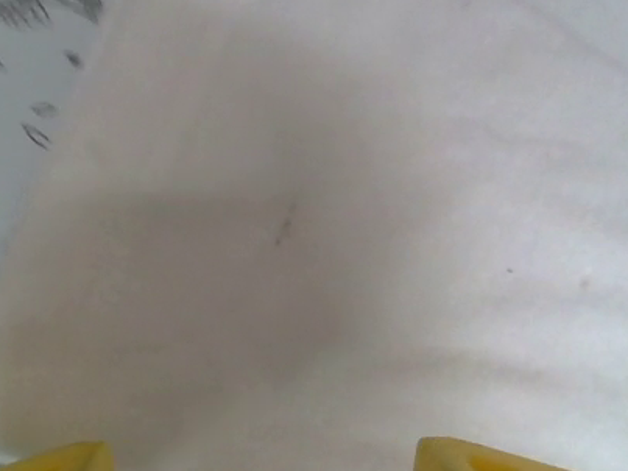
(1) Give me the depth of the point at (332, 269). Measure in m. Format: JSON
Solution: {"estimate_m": 0.126}
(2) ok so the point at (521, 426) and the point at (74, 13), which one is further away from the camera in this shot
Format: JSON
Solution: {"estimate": "point at (521, 426)"}
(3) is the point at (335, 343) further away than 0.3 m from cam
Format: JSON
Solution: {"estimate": false}
